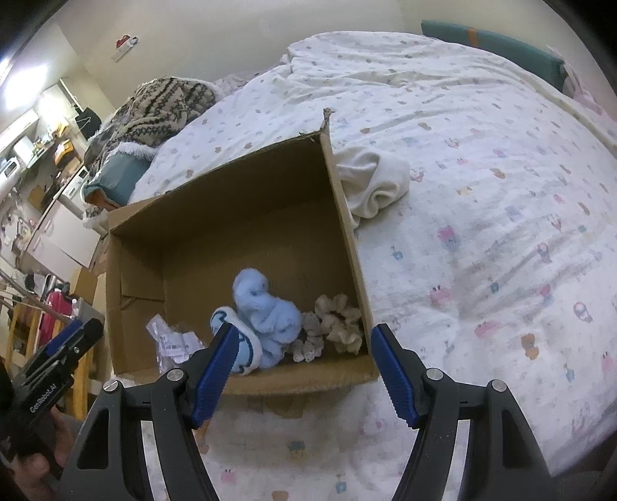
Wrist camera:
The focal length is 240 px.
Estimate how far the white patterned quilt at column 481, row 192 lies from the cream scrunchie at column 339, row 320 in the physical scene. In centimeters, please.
24.7
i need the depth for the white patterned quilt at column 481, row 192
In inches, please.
9.3
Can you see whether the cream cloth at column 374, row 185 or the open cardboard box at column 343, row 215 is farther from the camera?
cream cloth
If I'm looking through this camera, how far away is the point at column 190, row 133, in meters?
0.637
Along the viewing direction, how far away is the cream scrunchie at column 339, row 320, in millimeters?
217
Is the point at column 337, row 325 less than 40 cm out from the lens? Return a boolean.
True
